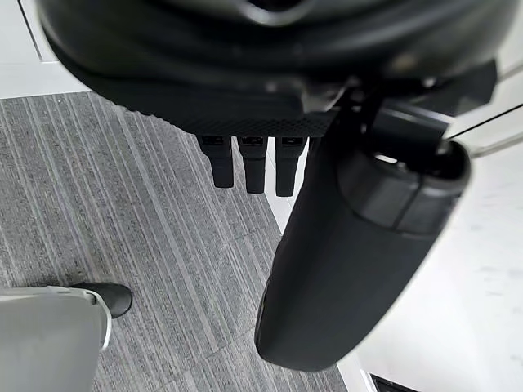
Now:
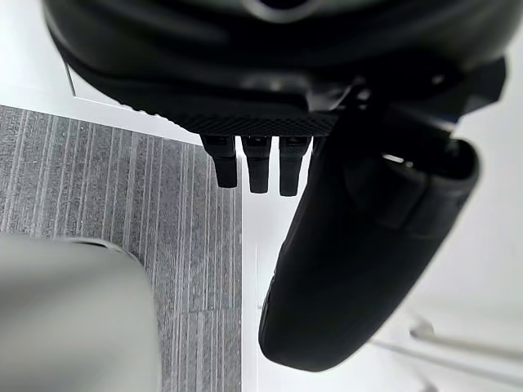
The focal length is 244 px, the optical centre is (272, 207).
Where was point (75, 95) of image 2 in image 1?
[42, 60]
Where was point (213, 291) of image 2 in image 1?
[248, 215]
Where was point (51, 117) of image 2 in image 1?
[24, 99]
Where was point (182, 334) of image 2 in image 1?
[238, 257]
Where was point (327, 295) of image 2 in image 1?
on the gripper
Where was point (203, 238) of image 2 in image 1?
hidden
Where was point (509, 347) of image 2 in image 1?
out of view
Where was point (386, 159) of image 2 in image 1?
on the gripper
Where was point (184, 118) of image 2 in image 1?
on the gripper
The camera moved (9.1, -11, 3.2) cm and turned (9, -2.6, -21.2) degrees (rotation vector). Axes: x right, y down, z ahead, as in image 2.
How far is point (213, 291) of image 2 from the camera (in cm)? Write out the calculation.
Same point in image 1: (248, 215)
Lens distortion: small
With the camera's turn undone = (248, 215) rotated by (-9, 2.6, 21.2) degrees = (250, 246)
Shift in y = 246 - 291 = -45 px
Pixels from centre = 246 - 207 = 39 px
Depth = (focal length × move down - pixels from centre × move ahead) / shift = (244 × (-11) - 39 × 3.2) / (-45) = (-2684 - 124.8) / (-45) = -2808.8 / (-45) = 62.4 cm
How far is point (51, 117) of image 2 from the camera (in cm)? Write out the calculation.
Same point in image 1: (24, 99)
Lens distortion: too large to triangulate
Depth ≈ 51.8 cm
